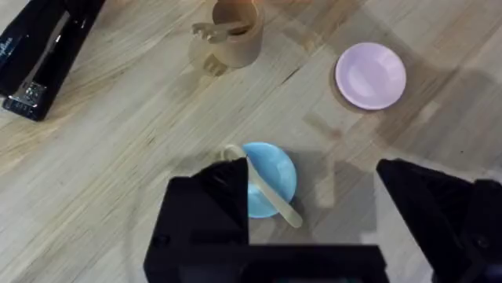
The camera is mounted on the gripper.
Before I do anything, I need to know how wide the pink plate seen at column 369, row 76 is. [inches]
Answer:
3 in.
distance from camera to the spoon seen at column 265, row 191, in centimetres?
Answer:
29 cm.
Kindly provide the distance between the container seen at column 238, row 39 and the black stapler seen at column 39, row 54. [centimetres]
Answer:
20 cm.
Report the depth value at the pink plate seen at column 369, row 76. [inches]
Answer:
13 in.
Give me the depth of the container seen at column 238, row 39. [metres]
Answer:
0.28 m.
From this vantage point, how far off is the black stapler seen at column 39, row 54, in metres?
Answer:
0.29 m.
